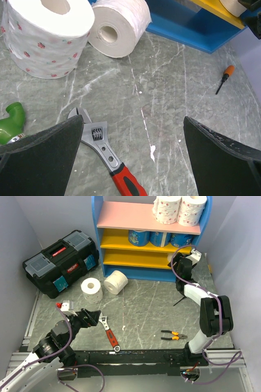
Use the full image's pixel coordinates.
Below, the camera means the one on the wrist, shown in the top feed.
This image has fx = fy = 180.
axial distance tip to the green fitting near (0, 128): 2.7 cm
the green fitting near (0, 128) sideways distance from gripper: 17.1 cm to the left
